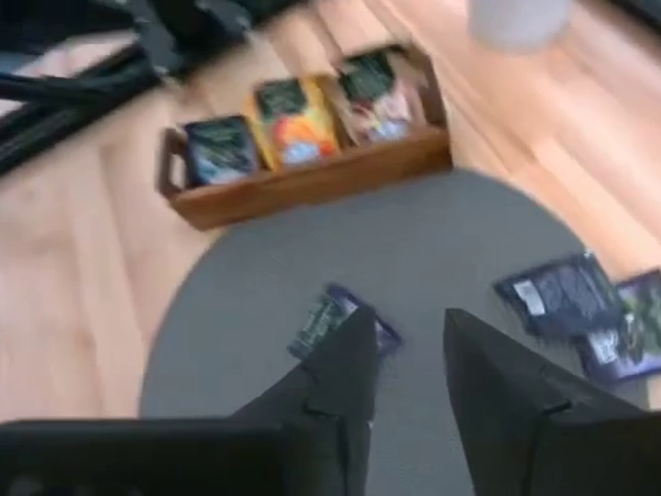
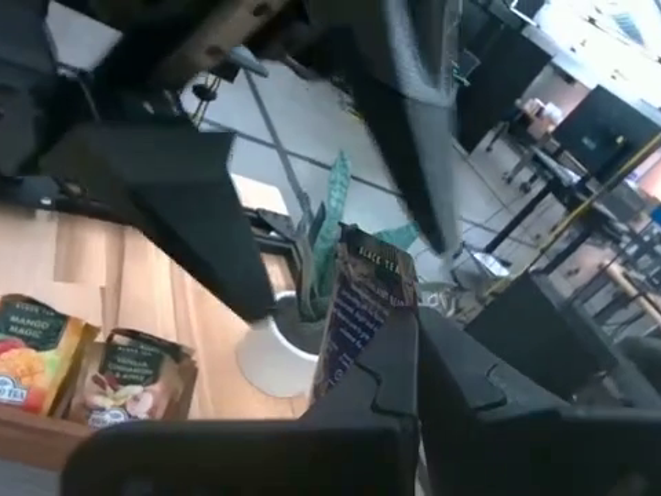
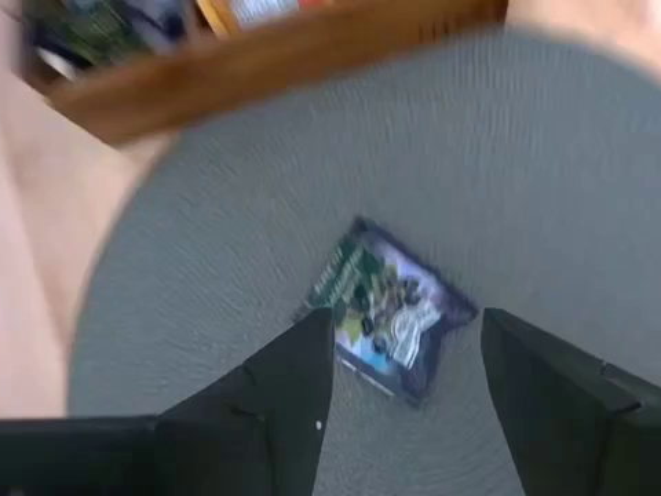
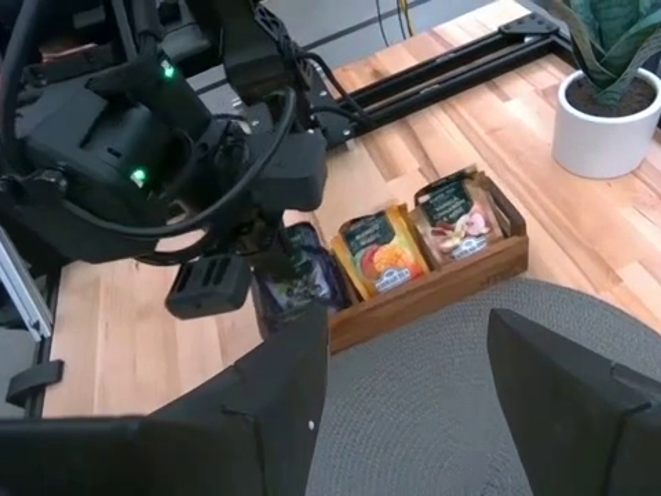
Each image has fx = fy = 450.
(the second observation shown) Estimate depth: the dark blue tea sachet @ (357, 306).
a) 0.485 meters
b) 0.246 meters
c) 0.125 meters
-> c
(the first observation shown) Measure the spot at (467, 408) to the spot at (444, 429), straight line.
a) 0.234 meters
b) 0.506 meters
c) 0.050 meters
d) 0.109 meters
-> a
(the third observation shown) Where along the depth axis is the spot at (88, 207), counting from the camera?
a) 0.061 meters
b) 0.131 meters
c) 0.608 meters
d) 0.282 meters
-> d
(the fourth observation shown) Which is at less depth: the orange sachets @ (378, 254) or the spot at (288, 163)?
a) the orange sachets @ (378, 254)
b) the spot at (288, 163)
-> b
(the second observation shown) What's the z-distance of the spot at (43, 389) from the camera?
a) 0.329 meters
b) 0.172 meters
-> a
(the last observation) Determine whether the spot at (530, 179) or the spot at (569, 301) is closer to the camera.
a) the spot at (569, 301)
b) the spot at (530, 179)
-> a
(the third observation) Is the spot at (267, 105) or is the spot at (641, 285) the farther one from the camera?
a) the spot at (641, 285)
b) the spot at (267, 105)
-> b
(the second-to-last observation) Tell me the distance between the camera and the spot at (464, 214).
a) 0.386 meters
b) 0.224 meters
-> b
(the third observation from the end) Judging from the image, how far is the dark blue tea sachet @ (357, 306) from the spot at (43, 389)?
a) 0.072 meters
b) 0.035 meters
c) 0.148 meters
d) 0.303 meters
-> d
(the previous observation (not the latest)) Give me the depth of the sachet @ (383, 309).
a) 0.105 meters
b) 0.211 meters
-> b
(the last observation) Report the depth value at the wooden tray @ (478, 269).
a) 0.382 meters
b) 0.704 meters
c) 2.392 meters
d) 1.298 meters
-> a
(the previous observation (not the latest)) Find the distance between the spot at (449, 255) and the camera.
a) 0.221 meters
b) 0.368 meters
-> a
